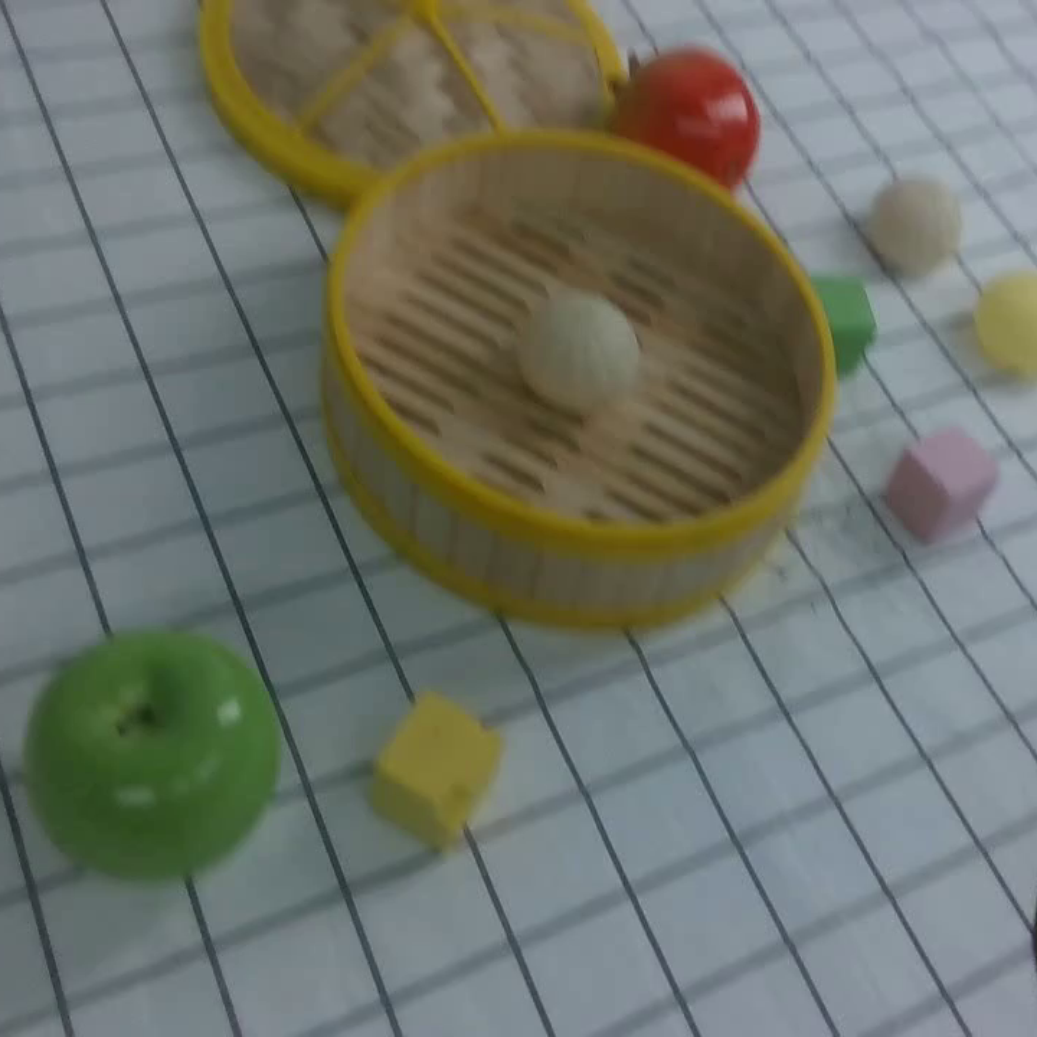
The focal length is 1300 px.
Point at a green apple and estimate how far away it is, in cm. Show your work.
Location: (156, 732)
Edges: (151, 631), (151, 879)
Size in pixels = 879 - 631 = 248 px
Real size ≈ 7.9 cm
Distance = focal length · real size / size in pixels = 1300 · 7.9 / 248 = 41.4 cm
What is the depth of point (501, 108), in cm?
65.7
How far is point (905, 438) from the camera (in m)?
0.647
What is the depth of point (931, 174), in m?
0.706
